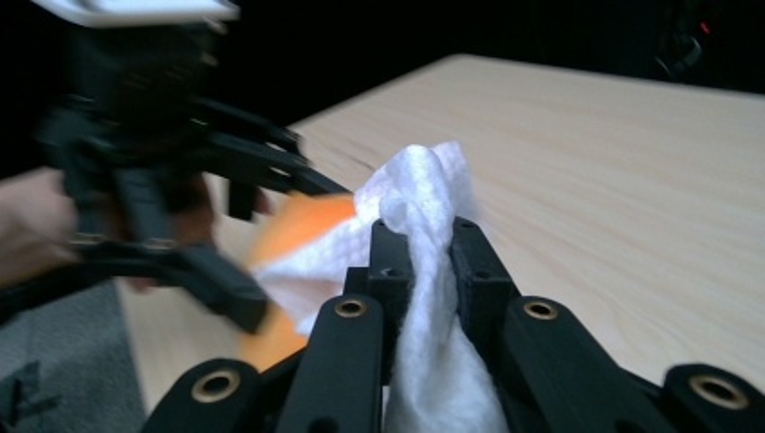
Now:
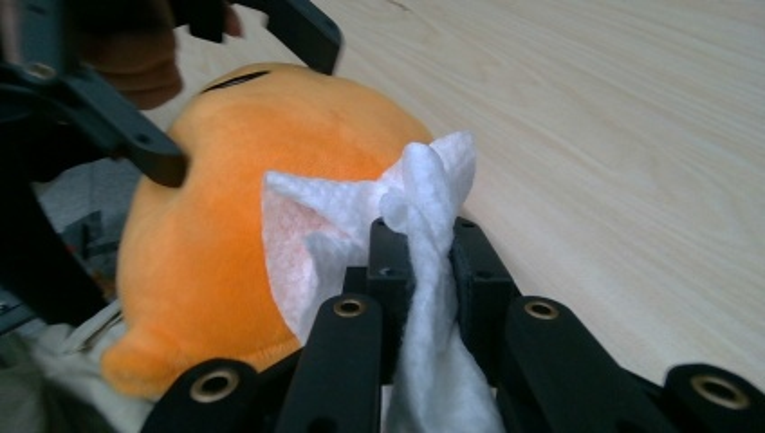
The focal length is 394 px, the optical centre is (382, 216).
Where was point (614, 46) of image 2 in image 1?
[557, 200]
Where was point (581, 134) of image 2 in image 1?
[549, 291]
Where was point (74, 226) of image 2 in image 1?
[5, 382]
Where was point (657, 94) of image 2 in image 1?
[604, 247]
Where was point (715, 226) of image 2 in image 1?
hidden
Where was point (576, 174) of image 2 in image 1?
hidden
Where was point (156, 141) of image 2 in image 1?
moved
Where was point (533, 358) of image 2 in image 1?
on the gripper
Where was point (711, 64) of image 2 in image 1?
[639, 216]
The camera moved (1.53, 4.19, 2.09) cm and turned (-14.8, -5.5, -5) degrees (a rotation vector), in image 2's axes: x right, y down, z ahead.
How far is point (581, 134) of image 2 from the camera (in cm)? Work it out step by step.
Match in image 1: (549, 291)
Lens distortion: small
Corrected for the turn = (549, 291) rotated by (14.8, 5.5, 5) degrees = (589, 206)
Shift in y = 206 − 134 = 72 px
Pixels from centre = 206 − 216 = -10 px
Depth = (focal length × move down − pixels from centre × move ahead) ÷ shift = (394 × 4.19 − (-10) × 2.09) ÷ 72 = (1650.86 − (-20.9)) ÷ 72 = 1671.76 ÷ 72 = 23.2 cm
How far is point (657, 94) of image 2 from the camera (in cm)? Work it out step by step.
Match in image 1: (604, 247)
Lens distortion: small
Corrected for the turn = (604, 247) rotated by (14.8, 5.5, 5) degrees = (659, 166)
Shift in y = 166 − 94 = 72 px
Pixels from centre = 166 − 216 = -50 px
Depth = (focal length × move down − pixels from centre × move ahead) ÷ shift = (394 × 4.19 − (-50) × 2.09) ÷ 72 = (1650.86 − (-104.5)) ÷ 72 = 1755.36 ÷ 72 = 24.4 cm
